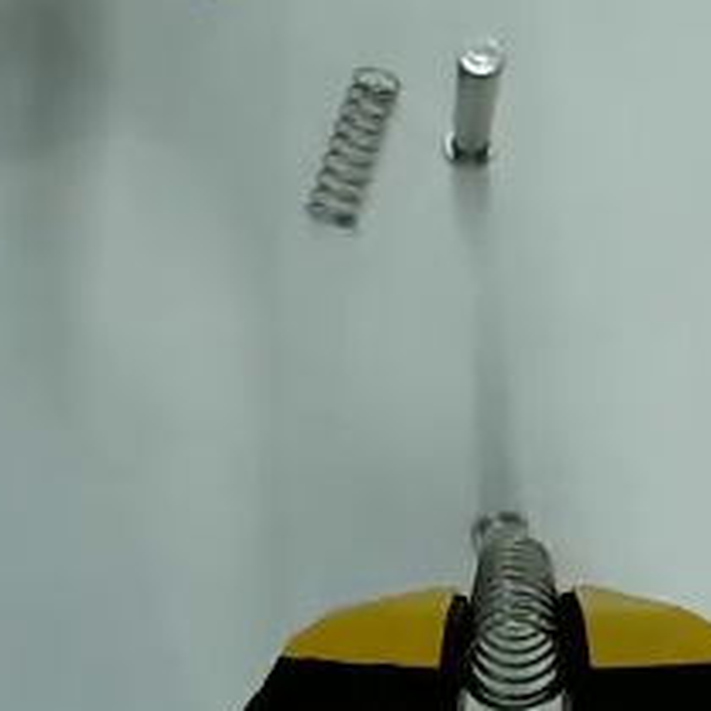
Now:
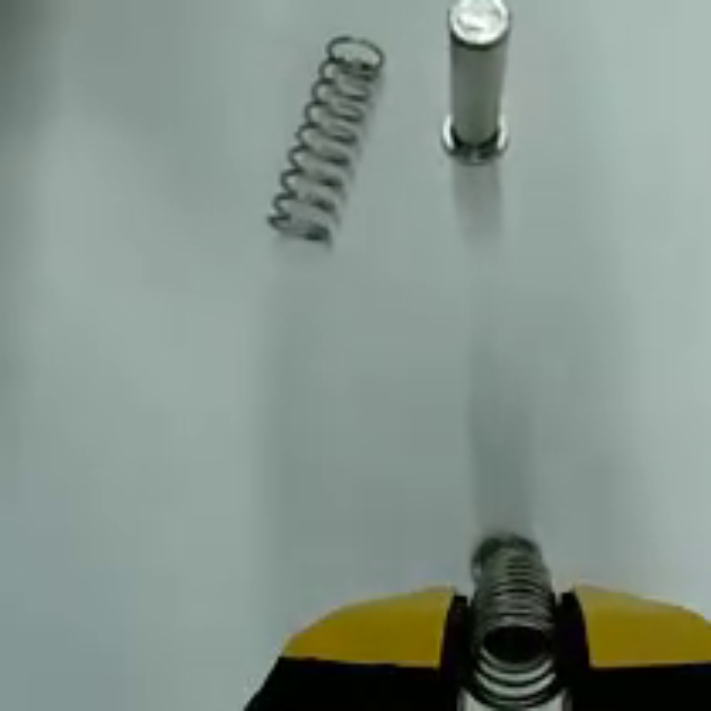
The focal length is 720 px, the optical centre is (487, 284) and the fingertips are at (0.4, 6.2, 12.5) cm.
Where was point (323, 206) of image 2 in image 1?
[350, 203]
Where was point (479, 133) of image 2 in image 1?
[474, 144]
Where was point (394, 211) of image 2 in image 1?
[406, 216]
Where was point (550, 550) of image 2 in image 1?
[541, 536]
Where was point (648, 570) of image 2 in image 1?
[632, 560]
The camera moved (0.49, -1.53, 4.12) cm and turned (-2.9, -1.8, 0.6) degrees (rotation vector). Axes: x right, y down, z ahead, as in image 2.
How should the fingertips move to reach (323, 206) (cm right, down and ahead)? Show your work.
In image 1: (350, 203)
Lens distortion: small
Without the rotation = (350, 203) rotated by (2.9, 1.8, -0.6) degrees = (371, 168)
Shift in x = 371 - 323 = 48 px
Pixels from centre = 371 - 487 = -116 px
Depth = (focal length * move right - pixels from centre * move ahead) / shift = (720 * 0.49 - (-116) * 4.12) / 48 = (352.8 - (-477.92)) / 48 = 830.72 / 48 = 17.3 cm
Right of the camera ~ -4.1 cm
Down from the camera ~ -1.9 cm
Offset = (right, down, depth) - fingertips = (-4.1, -1.9, 17.3) - (0.4, 6.2, 12.5) = (-4.5, -8.1, 4.8) cm
Between the fingers? no
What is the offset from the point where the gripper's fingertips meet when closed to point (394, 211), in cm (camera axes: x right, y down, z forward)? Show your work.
In image 1: (406, 216)
Lens distortion: small
Without the rotation = (406, 216) rotated by (2.9, 1.8, -0.6) degrees = (428, 180)
Shift in x = 428 - 394 = 34 px
Pixels from centre = 428 - 487 = -59 px
Depth = (focal length * move right - pixels from centre * move ahead) / shift = (720 * 0.49 - (-59) * 4.12) / 34 = (352.8 - (-243.08)) / 34 = 595.88 / 34 = 17.5 cm
Right of the camera = (x - centre x) * depth / focal length = (394 - 487) * 17.5 / 720 = -2.3 cm
Down from the camera = (y - centre y) * depth / focal length = (211 - 284) * 17.5 / 720 = -1.8 cm
Offset = (right, down, depth) - fingertips = (-2.3, -1.8, 17.5) - (0.4, 6.2, 12.5) = (-2.7, -8.0, 5.0) cm
Between the fingers? no
